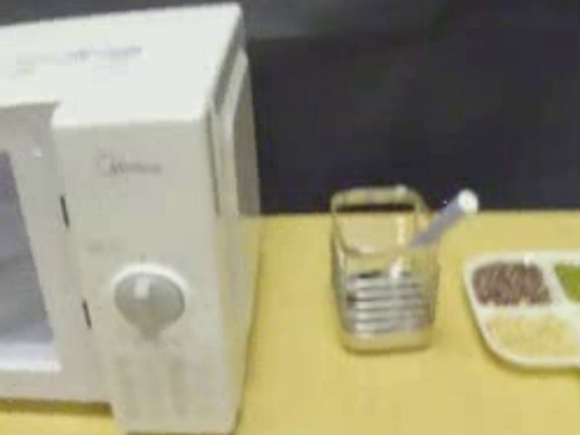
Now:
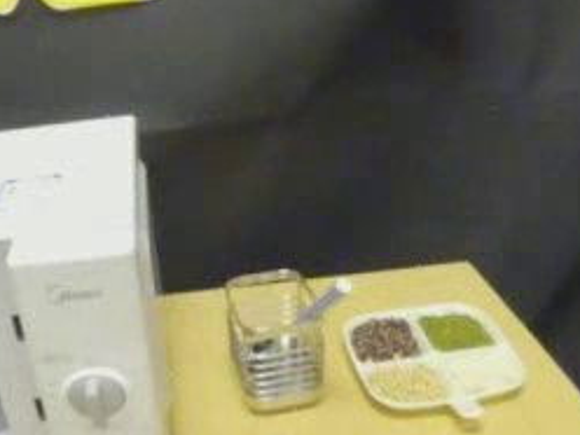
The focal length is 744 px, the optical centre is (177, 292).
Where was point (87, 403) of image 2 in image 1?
[136, 307]
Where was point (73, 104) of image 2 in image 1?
[181, 1]
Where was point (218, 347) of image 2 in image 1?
[317, 273]
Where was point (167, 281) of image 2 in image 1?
[268, 200]
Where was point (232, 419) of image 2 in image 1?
[322, 357]
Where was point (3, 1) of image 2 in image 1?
out of view
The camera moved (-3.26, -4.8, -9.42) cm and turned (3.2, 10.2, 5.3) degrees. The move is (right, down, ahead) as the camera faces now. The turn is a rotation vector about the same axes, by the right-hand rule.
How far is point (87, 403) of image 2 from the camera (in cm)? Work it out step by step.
Same point in image 1: (136, 307)
Lens distortion: too large to triangulate
Depth ≈ 50.0 cm
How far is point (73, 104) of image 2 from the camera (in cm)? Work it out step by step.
Same point in image 1: (181, 1)
Lens distortion: too large to triangulate
Depth ≈ 87.8 cm
